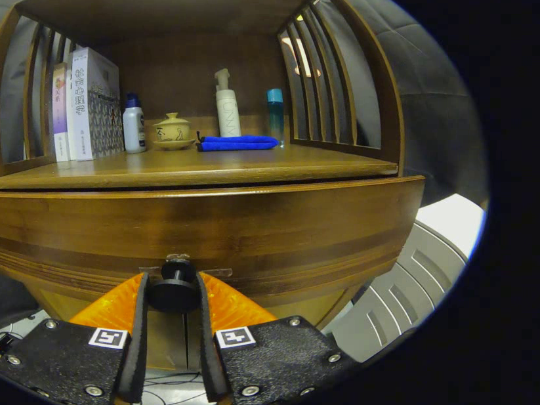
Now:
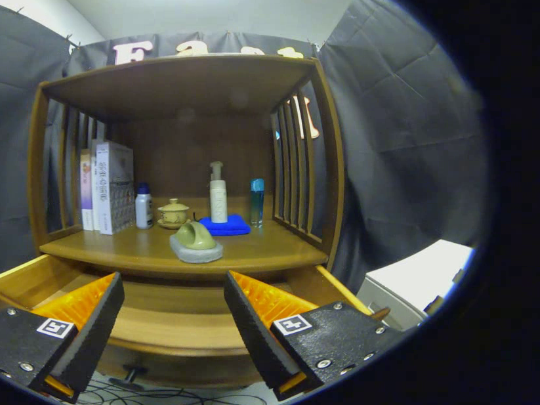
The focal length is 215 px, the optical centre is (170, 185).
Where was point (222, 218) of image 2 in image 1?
[236, 134]
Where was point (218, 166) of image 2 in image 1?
[225, 76]
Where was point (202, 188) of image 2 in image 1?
[205, 107]
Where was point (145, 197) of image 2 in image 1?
[135, 111]
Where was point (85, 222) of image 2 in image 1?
[58, 150]
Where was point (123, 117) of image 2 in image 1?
[107, 37]
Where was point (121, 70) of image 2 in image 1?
out of view
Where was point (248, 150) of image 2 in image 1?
[256, 68]
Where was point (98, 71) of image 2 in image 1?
out of view
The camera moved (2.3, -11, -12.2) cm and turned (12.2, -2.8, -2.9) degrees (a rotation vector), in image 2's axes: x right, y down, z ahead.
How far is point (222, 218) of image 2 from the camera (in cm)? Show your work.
In image 1: (236, 134)
Lens distortion: too large to triangulate
Depth by eye ≈ 54.6 cm
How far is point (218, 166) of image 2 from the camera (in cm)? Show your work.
In image 1: (225, 76)
Lens distortion: too large to triangulate
Depth by eye ≈ 57.2 cm
